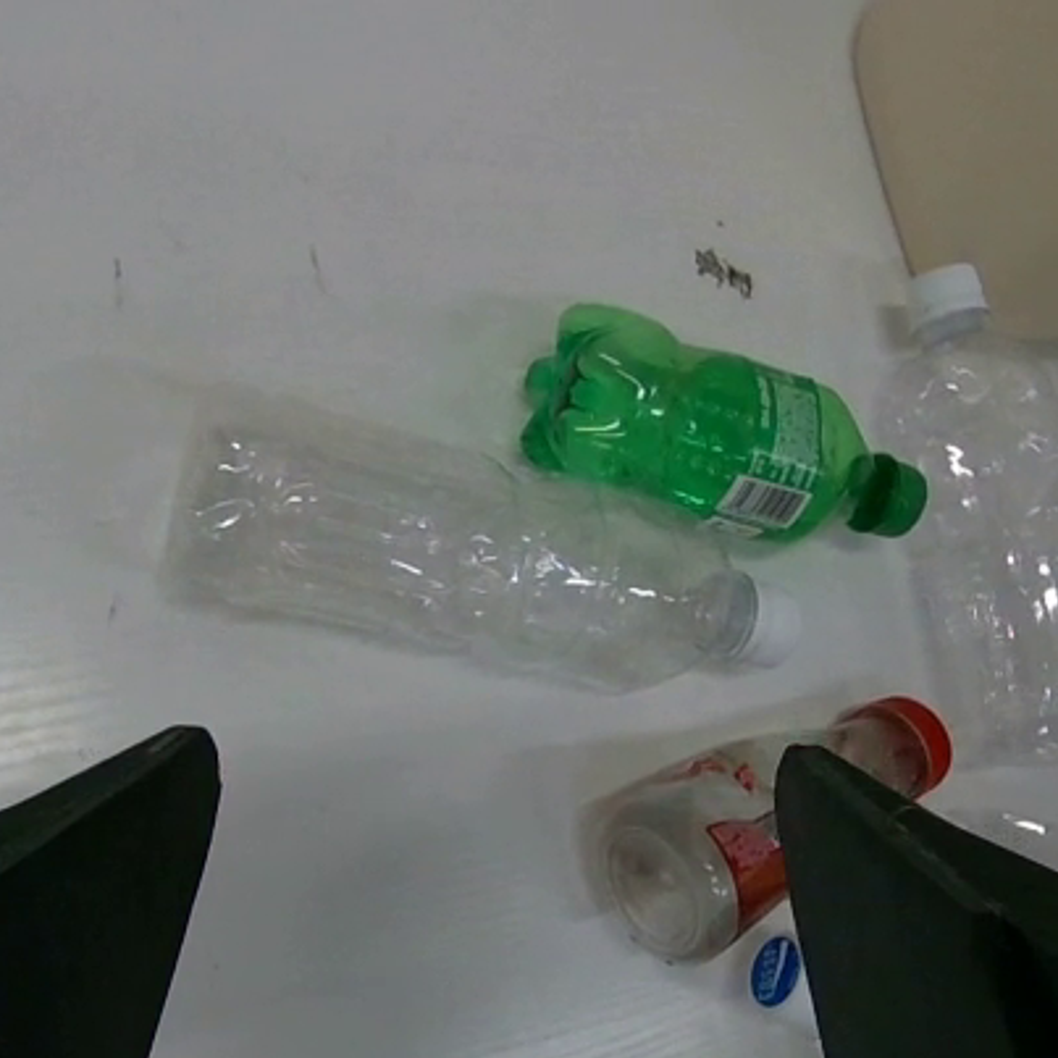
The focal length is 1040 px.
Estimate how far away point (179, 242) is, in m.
0.33
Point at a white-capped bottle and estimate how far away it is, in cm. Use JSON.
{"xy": [1014, 615], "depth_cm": 46.9}
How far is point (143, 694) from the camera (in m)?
0.30
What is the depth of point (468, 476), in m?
0.36
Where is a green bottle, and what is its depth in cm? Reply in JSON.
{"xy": [733, 439], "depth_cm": 34.3}
